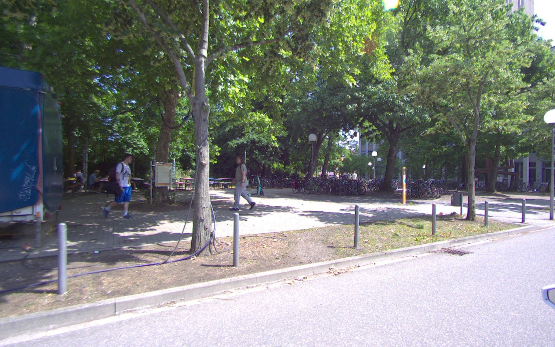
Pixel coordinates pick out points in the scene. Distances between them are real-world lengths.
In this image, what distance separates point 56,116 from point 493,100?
1309 cm

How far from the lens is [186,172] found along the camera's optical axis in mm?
26787

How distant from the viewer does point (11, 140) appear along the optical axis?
4851 mm

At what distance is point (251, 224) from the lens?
7.49 metres

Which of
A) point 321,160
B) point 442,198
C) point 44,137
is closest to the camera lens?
point 44,137

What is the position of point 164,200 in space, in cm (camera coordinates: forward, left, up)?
(1129, 455, -96)

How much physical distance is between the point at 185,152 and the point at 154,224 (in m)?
21.3

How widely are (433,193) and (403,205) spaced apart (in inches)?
288

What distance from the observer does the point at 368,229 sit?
24.0 feet

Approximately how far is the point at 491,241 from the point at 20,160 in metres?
9.99

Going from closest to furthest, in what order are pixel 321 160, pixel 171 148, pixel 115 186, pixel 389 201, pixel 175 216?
pixel 115 186
pixel 175 216
pixel 389 201
pixel 171 148
pixel 321 160

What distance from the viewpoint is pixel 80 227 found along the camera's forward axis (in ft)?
22.2

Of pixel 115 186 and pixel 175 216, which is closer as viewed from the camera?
pixel 115 186

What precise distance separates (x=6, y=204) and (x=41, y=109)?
1.69 m

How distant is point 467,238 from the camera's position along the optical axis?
7106mm

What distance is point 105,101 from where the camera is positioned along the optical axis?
1646cm

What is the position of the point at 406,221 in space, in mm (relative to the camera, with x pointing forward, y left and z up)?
(8536, -3814, -1334)

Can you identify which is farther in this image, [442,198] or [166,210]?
[442,198]

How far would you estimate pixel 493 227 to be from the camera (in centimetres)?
823

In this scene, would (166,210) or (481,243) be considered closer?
(481,243)

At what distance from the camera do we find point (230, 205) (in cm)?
1141

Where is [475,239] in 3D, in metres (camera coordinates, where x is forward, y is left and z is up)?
(7.16, -4.92, -1.55)

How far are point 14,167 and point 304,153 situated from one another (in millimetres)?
35072
